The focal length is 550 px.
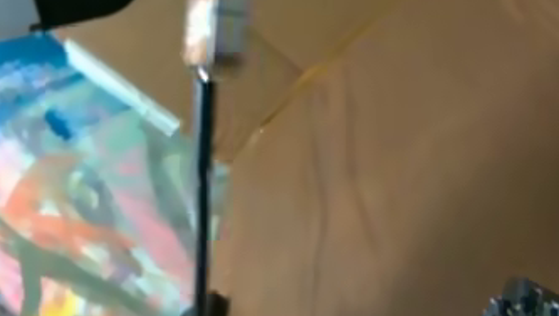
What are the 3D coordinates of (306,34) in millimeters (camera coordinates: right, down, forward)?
(36, -179, 794)

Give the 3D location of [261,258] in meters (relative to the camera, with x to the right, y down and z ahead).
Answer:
(-0.021, 0.104, 0.579)

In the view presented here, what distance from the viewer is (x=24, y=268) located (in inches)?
41.80

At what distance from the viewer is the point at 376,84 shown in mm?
620

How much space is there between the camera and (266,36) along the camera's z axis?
0.797m

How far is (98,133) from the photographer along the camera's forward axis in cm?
89.5

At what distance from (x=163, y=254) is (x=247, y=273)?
48.1 centimetres

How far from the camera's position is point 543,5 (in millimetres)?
466

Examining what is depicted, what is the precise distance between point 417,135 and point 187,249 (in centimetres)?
62.6

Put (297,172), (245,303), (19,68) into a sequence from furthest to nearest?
1. (19,68)
2. (297,172)
3. (245,303)

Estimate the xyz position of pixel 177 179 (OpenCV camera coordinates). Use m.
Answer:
(-0.179, 0.036, 0.934)

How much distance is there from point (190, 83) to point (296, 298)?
45.8cm

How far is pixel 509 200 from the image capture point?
35.9 centimetres

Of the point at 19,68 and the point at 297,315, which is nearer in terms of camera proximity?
the point at 297,315

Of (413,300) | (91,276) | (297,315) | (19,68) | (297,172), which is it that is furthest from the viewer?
(91,276)

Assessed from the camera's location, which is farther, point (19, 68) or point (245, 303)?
point (19, 68)

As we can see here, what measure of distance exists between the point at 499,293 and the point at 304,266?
203mm

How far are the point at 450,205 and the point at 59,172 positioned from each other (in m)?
0.746

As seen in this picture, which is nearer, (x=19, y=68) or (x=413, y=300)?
(x=413, y=300)

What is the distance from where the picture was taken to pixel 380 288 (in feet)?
1.313

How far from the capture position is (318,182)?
1.920 ft

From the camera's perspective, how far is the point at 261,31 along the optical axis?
79.3 centimetres

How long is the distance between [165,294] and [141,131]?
362 mm
